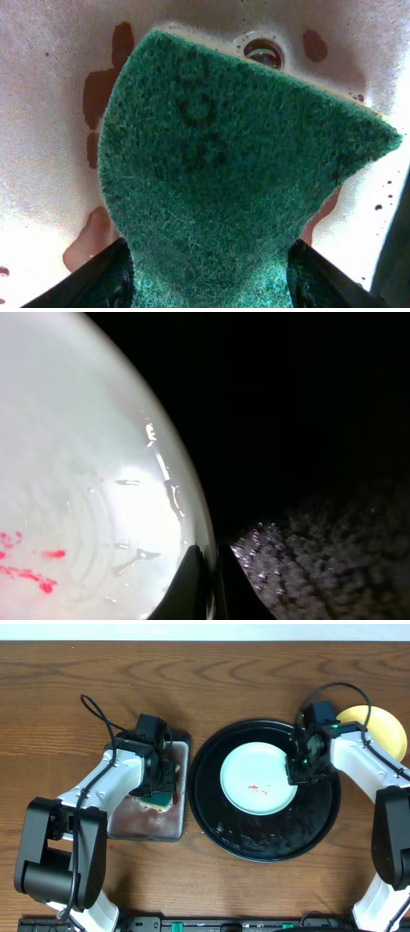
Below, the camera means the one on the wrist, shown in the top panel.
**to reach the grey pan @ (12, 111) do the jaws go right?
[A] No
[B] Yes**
[A]

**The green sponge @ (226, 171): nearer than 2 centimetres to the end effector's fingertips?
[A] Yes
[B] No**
[B]

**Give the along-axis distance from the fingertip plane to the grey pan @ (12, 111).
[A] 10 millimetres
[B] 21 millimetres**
[A]

